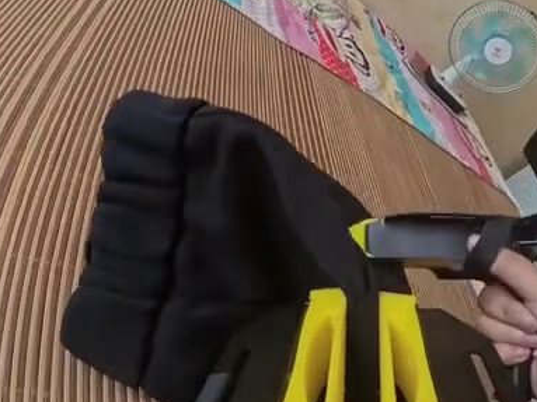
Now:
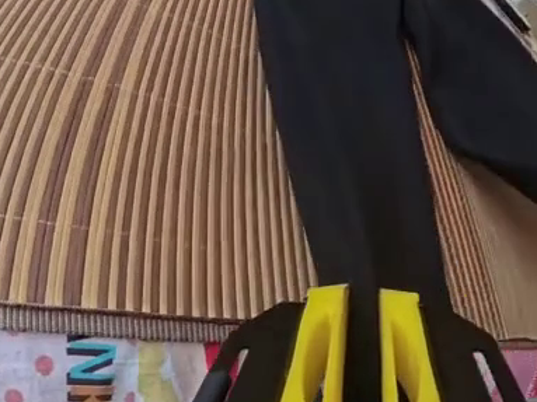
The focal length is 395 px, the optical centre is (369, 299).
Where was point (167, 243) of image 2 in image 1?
out of view
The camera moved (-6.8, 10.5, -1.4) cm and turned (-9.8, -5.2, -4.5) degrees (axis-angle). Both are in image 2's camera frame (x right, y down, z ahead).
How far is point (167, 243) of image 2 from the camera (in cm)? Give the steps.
Same point in image 1: out of view, so can't triangulate
Depth by eye ≈ 21.7 cm
